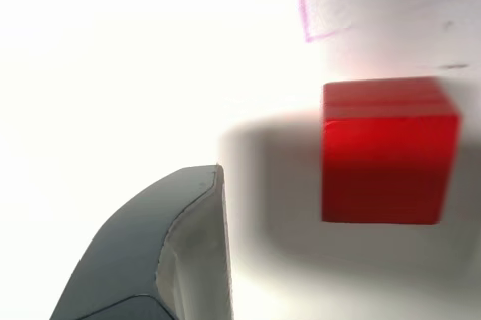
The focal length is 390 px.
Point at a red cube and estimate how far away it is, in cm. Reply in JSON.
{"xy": [388, 129], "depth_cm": 11.7}
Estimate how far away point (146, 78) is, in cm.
16.8
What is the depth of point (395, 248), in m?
0.188
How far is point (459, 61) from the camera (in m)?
0.139
